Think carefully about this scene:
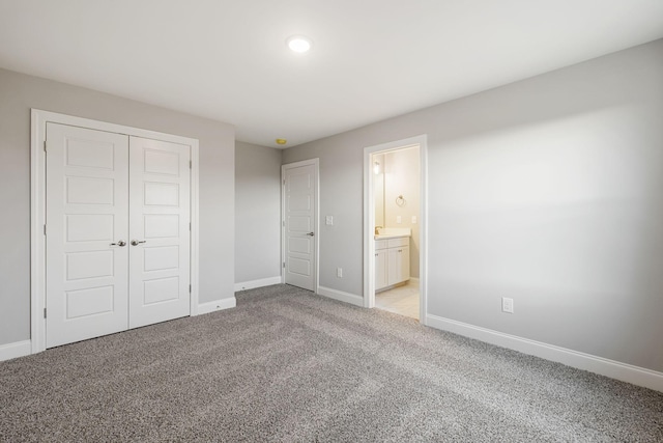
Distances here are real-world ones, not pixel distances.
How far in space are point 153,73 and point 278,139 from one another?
2278 mm

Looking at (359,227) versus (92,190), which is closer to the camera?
(92,190)

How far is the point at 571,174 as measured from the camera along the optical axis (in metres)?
2.40

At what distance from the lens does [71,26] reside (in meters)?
1.96

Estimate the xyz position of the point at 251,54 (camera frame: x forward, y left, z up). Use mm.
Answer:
(2297, 632, 1314)

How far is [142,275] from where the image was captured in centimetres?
326

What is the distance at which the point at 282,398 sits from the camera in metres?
1.96

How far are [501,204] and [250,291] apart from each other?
3.84m

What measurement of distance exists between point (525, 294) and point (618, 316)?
0.61m

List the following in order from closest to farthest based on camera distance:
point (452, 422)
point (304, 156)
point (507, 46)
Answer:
point (452, 422) → point (507, 46) → point (304, 156)

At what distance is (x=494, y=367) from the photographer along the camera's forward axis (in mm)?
2389

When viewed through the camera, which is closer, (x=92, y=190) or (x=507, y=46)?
(x=507, y=46)

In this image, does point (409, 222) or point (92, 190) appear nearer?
point (92, 190)

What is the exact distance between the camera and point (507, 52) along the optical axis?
7.34 ft

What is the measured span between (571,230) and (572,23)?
1.51 m

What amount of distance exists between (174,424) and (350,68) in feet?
9.32

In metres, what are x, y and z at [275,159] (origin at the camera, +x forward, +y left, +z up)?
(5.34, 1.03, 1.14)

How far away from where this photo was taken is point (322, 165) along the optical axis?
15.1 ft

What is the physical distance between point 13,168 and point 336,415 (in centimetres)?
335

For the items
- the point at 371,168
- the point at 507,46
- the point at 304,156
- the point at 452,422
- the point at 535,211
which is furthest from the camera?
the point at 304,156

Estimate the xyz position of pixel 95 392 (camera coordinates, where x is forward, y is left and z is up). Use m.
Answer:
(2.04, 1.65, -1.19)

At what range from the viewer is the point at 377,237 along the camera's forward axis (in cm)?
444

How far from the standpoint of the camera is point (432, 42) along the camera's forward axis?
83.3 inches
